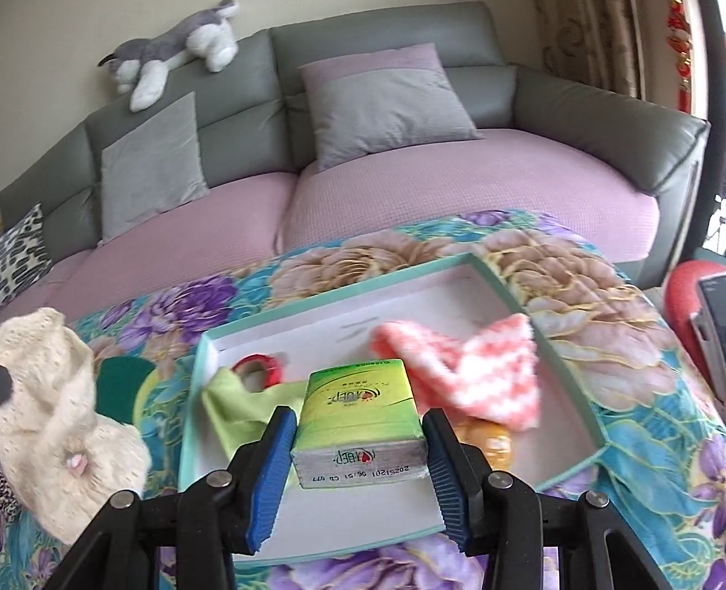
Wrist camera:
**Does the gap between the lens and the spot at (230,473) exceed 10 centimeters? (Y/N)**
N.

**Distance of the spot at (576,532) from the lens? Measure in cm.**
5.5

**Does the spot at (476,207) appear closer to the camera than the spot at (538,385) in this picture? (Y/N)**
N.

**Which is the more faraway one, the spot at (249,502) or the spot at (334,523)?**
spot at (334,523)

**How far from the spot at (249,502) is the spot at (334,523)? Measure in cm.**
15.6

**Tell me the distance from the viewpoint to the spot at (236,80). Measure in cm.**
88.5

